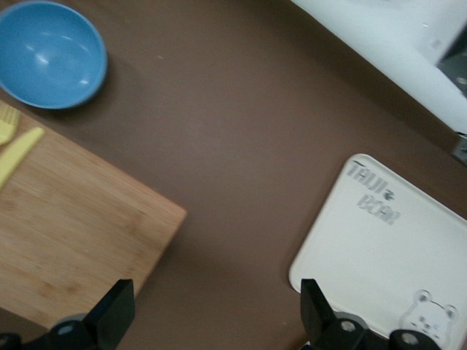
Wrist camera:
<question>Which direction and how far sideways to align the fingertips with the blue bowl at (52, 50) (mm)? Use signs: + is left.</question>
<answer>+244</answer>
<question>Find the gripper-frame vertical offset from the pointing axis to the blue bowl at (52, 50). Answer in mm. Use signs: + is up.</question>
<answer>+219</answer>
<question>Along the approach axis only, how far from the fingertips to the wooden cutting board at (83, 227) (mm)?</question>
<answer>233</answer>
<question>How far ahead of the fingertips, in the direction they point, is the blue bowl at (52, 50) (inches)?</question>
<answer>9.6</answer>
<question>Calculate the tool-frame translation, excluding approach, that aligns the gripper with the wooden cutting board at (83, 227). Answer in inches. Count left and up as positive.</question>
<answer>[+8.1, -1.1]</answer>
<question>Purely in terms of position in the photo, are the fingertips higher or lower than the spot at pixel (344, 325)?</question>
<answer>higher</answer>
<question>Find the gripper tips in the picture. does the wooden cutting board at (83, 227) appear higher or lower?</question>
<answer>higher</answer>
